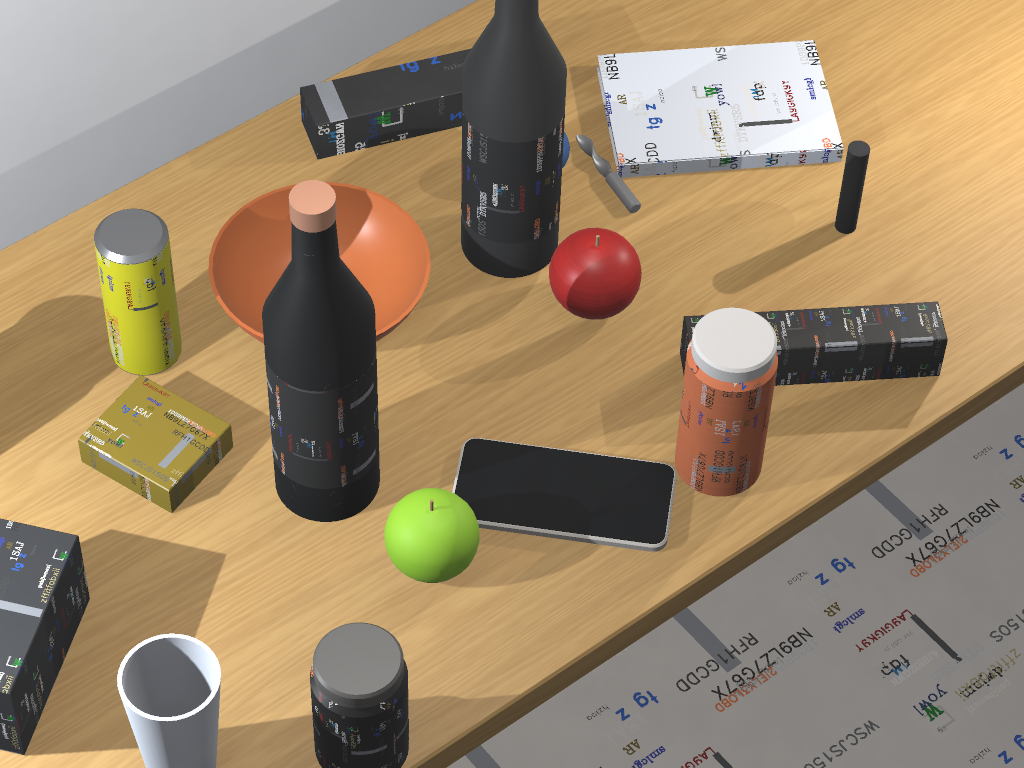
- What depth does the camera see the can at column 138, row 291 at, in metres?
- About 1.92 m from the camera.
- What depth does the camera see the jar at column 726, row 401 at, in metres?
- About 1.85 m from the camera.
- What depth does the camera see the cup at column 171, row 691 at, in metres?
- About 1.76 m from the camera.
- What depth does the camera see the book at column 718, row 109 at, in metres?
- About 2.16 m from the camera.
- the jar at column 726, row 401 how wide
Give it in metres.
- The jar at column 726, row 401: about 0.06 m.
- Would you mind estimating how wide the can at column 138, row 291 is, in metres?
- That'd be about 0.05 m.
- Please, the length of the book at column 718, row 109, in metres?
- It measures roughly 0.18 m.
